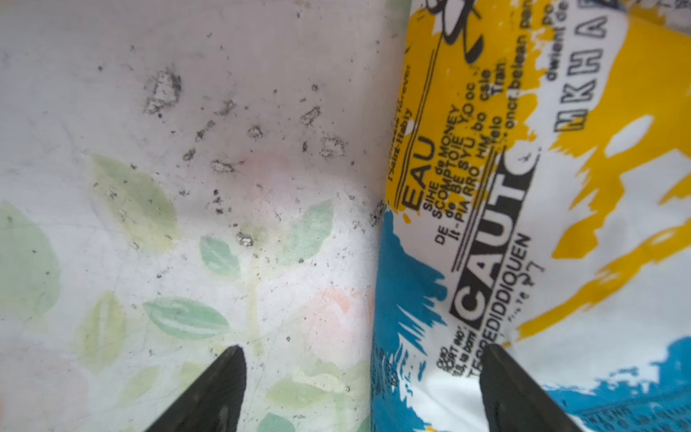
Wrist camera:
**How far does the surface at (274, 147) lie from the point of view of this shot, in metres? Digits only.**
0.133

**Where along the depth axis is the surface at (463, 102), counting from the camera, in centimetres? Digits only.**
9.9

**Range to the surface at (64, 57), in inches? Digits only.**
4.5

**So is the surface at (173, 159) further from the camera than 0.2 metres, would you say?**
No.

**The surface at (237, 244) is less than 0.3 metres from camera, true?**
Yes.

